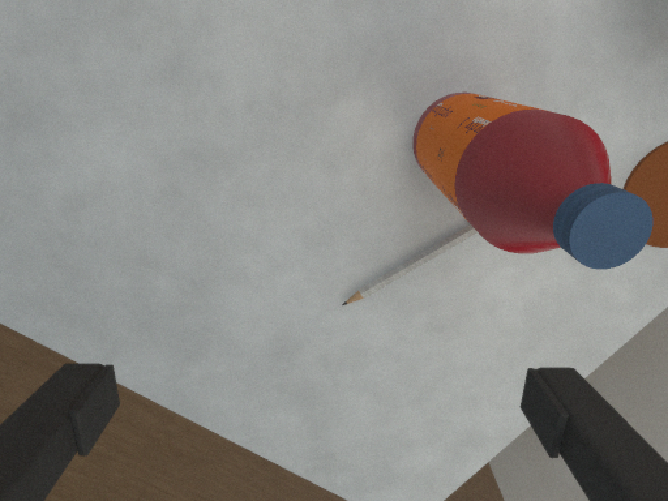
Work out whether the pencil at pixel (412, 264) or the bottle at pixel (530, 179) is the more distant one.
Answer:
the pencil
For this image, is the camera closer to the spot at pixel (298, 484) or not, when compared with the spot at pixel (667, 146)? Return a boolean.
Answer:
false
Distance from the bottle at pixel (530, 179) to the pencil at pixel (412, 264)?
Answer:
193 millimeters
Distance, the spot at pixel (258, 372) to the spot at pixel (667, 146)?
Answer:
391 millimeters
